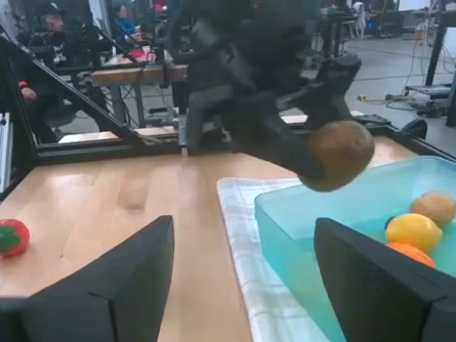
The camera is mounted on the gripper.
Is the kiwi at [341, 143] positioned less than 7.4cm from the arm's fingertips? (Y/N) N
